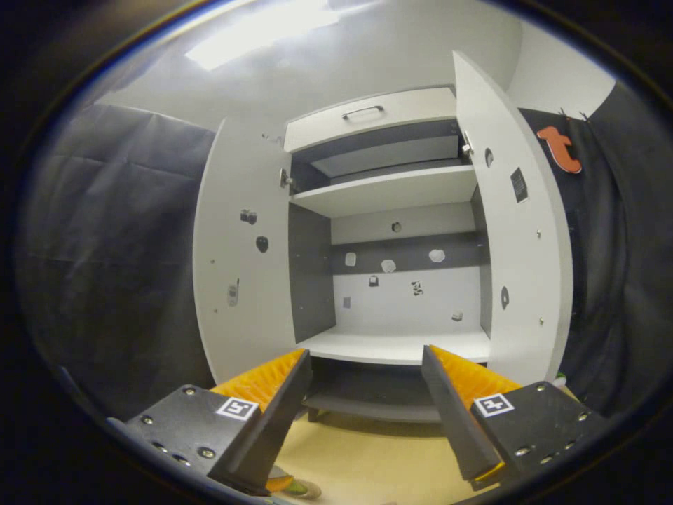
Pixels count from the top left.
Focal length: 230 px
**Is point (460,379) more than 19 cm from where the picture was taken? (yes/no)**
no

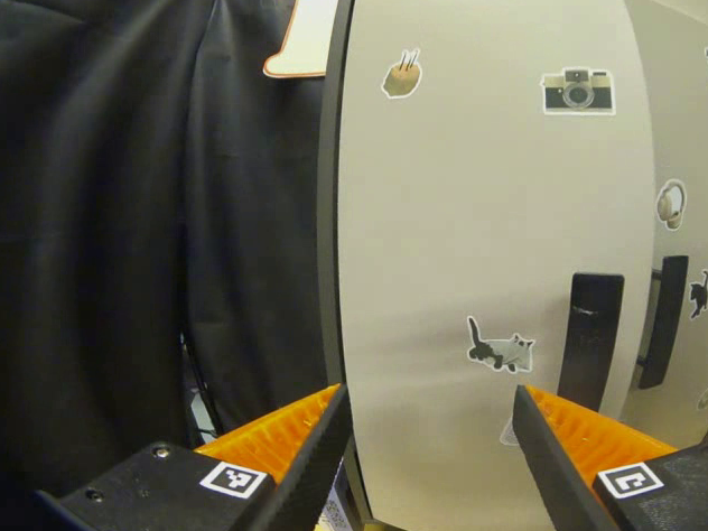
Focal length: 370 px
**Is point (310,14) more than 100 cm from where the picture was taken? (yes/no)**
no

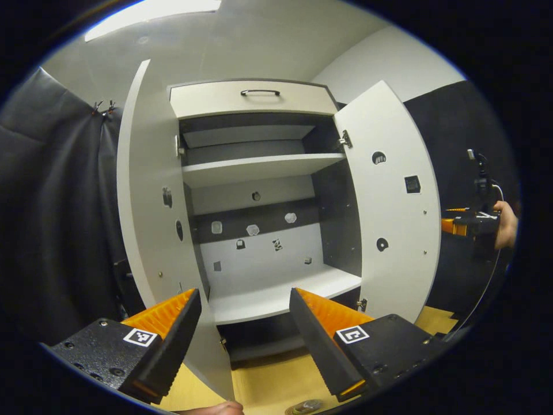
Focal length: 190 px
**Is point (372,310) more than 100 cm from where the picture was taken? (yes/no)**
no

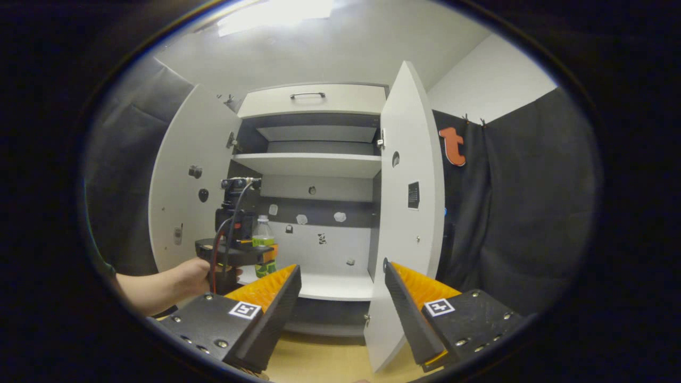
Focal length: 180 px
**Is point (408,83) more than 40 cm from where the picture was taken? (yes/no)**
no

